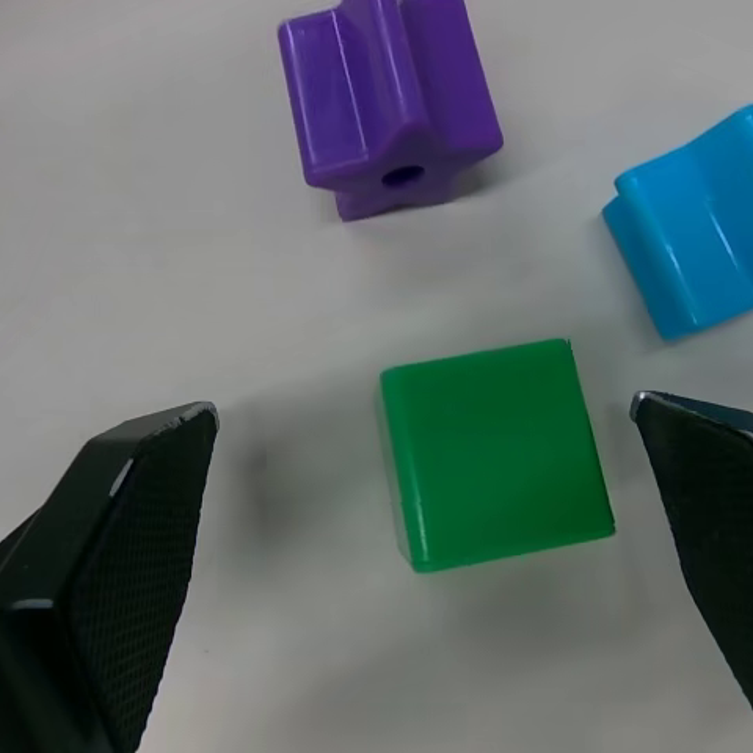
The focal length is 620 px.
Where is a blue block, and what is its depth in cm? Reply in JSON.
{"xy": [728, 217], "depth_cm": 10.0}
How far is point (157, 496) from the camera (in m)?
0.076
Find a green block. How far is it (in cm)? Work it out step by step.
Pixel: (496, 452)
Edges: (389, 475), (594, 434)
Size in the image = √((594 - 389)² + (475 - 434)²) = 209 px
Actual size ≈ 3.1 cm
Distance from the camera = focal length × actual size / size in the image = 620 × 3.1 / 209 = 9.2 cm
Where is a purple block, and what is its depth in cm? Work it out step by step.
Pixel: (391, 102)
Edges: (294, 122), (486, 81)
Size in the image = √((486 - 294)² + (122 - 81)²) = 196 px
Actual size ≈ 3.1 cm
Distance from the camera = focal length × actual size / size in the image = 620 × 3.1 / 196 = 9.8 cm
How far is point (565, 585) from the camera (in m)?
0.103
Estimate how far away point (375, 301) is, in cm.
12.1
